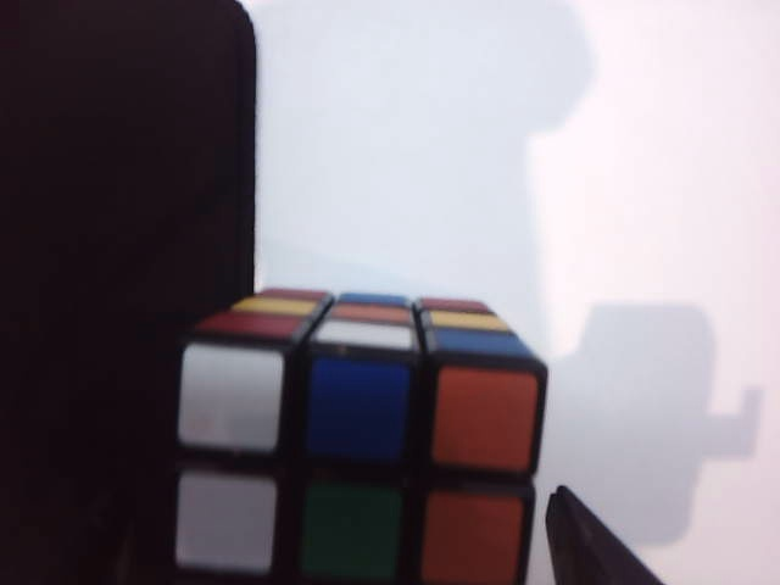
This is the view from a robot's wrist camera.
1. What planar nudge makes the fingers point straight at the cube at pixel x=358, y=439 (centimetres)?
right: 0.3, then up: 1.8
